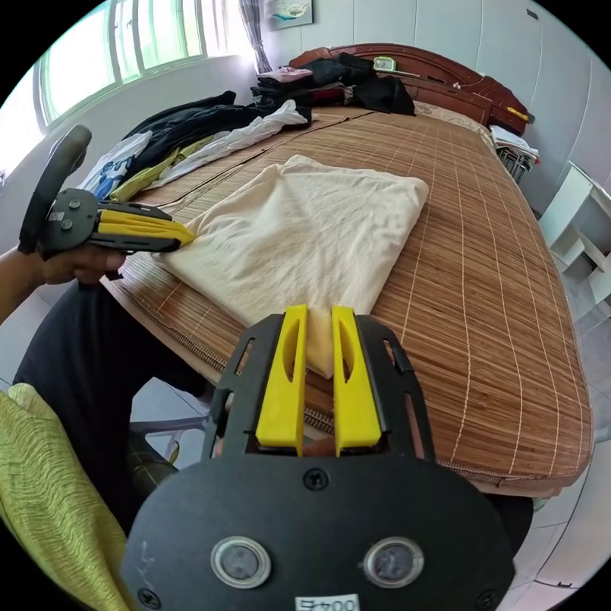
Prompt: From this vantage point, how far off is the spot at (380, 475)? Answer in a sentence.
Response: The spot at (380, 475) lies at roughly 4.1 centimetres from the camera.

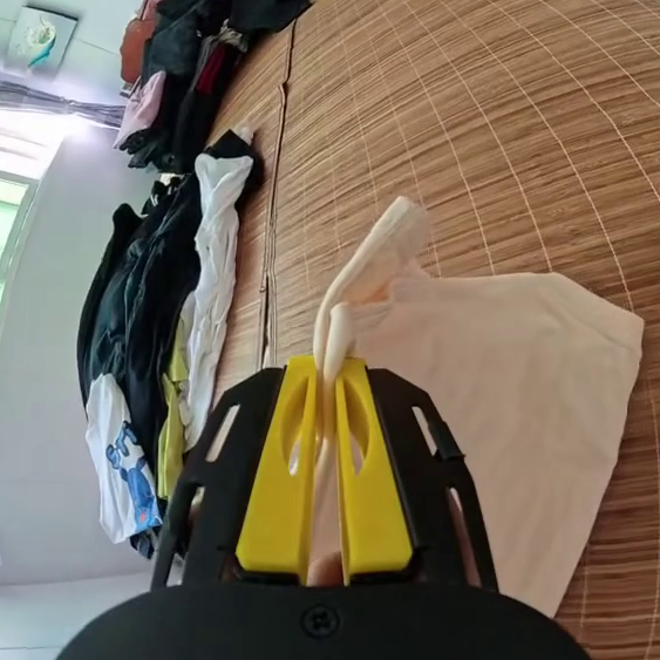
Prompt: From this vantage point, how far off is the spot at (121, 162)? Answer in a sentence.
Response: The spot at (121, 162) lies at roughly 183.0 centimetres from the camera.

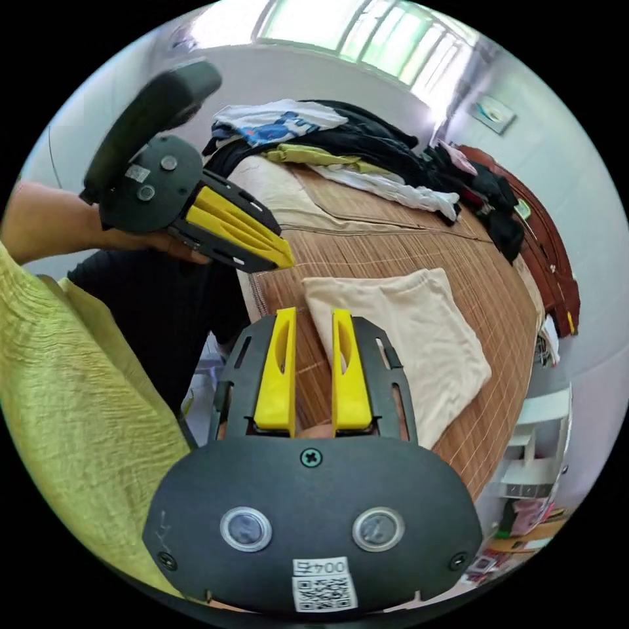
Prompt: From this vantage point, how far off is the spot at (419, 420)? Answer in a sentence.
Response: The spot at (419, 420) lies at roughly 24.2 centimetres from the camera.

